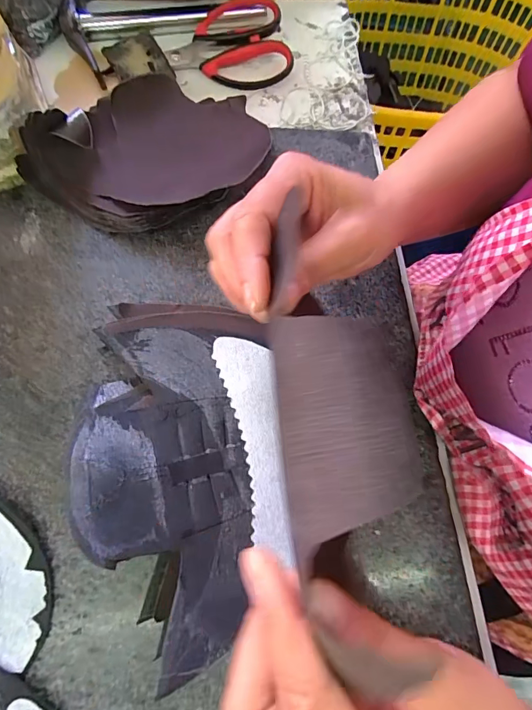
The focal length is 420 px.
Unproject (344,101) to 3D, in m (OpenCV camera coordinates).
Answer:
(0.082, -0.263, 0.417)

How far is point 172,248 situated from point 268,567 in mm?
259

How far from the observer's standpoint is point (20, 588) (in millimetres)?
266

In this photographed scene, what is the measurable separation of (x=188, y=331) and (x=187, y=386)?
0.127 ft

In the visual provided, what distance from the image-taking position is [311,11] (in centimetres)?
44.6

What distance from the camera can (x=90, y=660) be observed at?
0.861ft

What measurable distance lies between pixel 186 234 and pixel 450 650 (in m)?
0.31

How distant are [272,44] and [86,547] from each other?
0.46 meters

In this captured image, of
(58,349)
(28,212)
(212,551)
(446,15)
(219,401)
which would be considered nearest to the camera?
(212,551)

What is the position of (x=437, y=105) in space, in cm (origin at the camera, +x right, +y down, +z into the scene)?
(41.2, -59.9, 96.0)

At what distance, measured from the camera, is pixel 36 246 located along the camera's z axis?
1.099ft

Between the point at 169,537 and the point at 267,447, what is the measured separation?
0.07 m

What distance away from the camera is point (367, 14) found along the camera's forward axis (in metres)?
0.82

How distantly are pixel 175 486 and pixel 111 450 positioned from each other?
0.04m

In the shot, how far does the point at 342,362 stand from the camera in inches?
6.22

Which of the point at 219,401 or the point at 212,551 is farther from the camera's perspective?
the point at 219,401

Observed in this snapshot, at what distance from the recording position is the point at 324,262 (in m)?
0.21

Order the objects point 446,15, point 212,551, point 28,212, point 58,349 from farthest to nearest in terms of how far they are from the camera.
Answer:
point 446,15 > point 28,212 > point 58,349 > point 212,551

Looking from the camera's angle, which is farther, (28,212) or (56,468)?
(28,212)

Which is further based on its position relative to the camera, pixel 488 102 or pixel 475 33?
pixel 475 33

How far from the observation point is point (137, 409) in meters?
0.28

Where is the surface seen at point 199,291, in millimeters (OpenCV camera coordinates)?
(-53, -52, 334)

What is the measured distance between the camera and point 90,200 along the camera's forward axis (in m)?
0.34
